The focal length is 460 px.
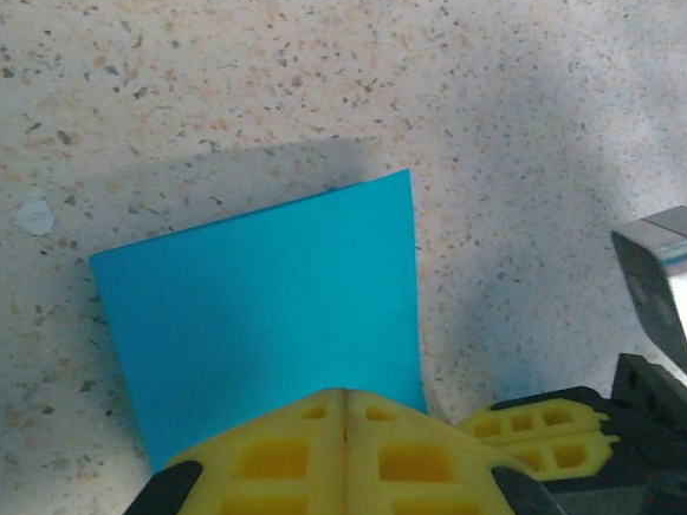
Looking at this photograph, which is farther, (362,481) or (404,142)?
(404,142)

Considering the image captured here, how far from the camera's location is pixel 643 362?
0.598 feet

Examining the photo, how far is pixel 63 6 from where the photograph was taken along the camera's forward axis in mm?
108

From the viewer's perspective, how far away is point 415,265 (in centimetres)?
15.8

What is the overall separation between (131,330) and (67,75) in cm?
6.3

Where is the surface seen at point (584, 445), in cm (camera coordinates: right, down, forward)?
(7.3, 5.7, 14.1)

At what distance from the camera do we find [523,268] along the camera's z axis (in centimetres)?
21.1

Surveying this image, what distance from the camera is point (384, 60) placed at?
16.7cm

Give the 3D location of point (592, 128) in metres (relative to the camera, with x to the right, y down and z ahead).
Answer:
(0.139, -0.072, 0.255)

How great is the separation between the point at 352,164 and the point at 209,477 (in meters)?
0.115

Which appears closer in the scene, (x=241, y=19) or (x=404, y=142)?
(x=241, y=19)

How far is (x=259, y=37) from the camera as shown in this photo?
13.8 cm

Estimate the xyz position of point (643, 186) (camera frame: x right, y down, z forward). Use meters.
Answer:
(0.190, -0.045, 0.290)

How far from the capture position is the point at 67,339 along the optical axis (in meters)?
0.106

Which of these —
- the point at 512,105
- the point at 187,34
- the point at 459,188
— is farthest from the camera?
the point at 512,105

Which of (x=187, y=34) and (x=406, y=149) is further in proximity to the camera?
(x=406, y=149)

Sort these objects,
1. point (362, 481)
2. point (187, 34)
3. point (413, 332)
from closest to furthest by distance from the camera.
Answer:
point (362, 481) → point (187, 34) → point (413, 332)

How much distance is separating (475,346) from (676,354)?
0.233 feet

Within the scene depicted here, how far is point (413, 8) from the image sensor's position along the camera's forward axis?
17.6 centimetres

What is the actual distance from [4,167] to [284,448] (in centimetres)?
8.8

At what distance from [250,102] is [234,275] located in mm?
53

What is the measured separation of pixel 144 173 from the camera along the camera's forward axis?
4.61 inches

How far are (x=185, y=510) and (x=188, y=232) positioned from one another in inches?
2.93
